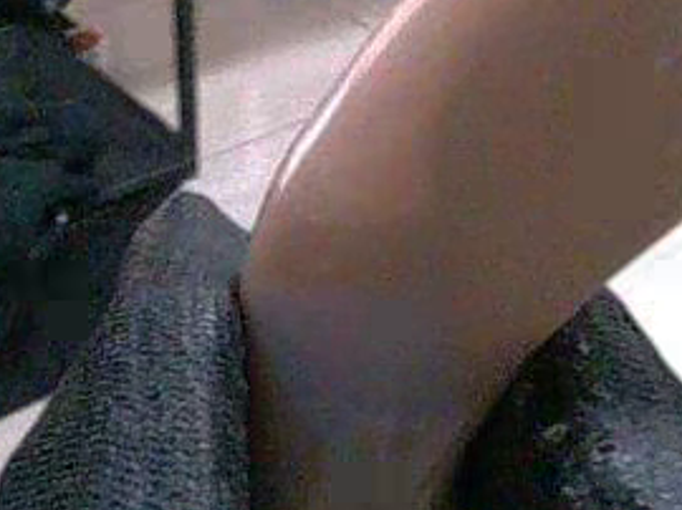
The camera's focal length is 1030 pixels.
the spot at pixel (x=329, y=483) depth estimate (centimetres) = 7.8
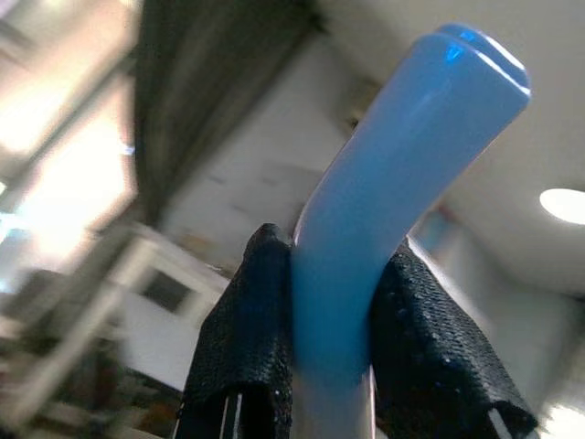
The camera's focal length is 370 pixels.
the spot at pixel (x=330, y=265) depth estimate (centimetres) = 7.3
